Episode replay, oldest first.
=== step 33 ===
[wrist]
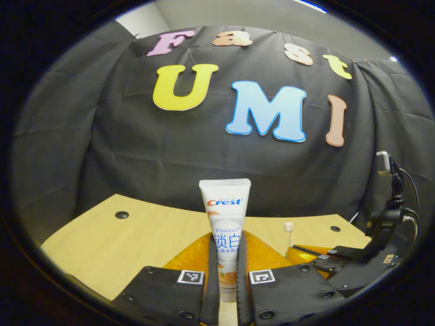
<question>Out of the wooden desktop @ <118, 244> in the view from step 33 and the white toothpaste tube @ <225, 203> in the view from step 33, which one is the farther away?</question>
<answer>The wooden desktop.</answer>
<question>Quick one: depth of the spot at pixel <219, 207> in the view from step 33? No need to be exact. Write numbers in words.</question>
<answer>Nine centimetres.</answer>
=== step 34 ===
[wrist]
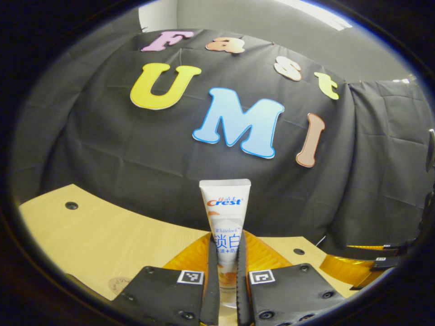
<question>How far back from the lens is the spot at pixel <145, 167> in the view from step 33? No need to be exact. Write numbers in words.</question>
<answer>Seventy-five centimetres.</answer>
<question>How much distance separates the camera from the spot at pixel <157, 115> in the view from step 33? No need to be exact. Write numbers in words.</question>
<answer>Seventy-two centimetres.</answer>
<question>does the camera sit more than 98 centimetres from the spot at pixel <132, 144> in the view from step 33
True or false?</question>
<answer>False.</answer>
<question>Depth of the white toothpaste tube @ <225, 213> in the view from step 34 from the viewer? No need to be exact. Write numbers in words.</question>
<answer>Nine centimetres.</answer>
